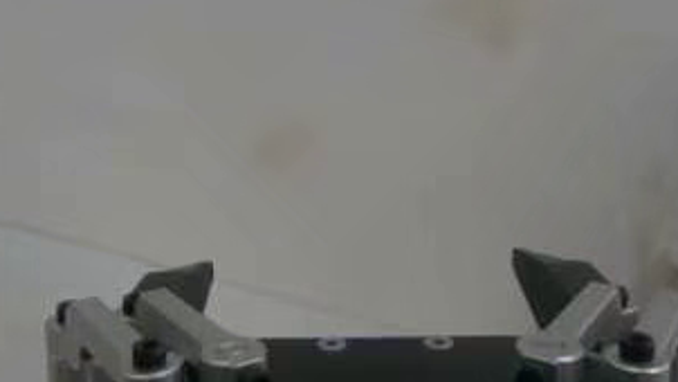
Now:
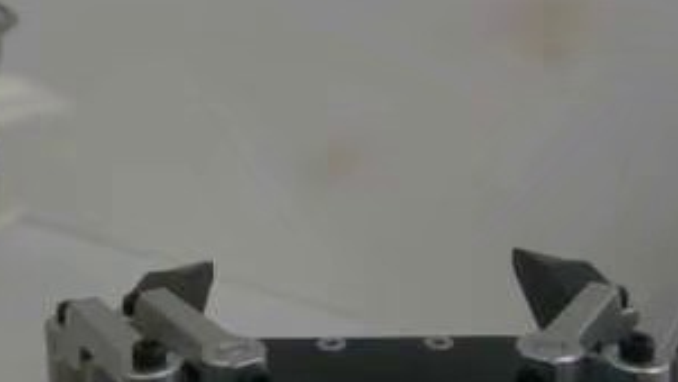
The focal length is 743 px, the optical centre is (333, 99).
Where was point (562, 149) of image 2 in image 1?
[508, 132]
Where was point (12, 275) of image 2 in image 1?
out of view
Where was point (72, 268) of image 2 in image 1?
[6, 259]
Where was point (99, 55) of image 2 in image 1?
[39, 43]
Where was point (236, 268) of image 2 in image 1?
[184, 257]
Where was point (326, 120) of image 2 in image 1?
[273, 106]
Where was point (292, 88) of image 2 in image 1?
[238, 75]
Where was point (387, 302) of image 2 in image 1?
[336, 288]
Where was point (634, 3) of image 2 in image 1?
out of view
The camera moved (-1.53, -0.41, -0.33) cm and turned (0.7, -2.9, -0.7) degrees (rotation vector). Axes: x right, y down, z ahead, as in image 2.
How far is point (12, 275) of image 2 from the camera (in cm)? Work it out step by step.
In image 1: out of view, so can't triangulate
Depth ≈ 59.0 cm
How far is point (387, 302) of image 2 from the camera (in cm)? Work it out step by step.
In image 1: (336, 288)
Lens distortion: small
Corrected for the turn = (336, 288) rotated by (-0.7, 2.9, 0.7) degrees = (371, 298)
Parallax in x = 371 - 387 = -16 px
Pixels from centre = 371 - 333 = 38 px
Depth = (focal length * move right - pixels from centre * move ahead) / parallax = (743 * (-1.53) - 38 * (-0.33)) / (-16) = (-1136.79 - (-12.54)) / (-16) = -1124.25 / (-16) = 70.3 cm
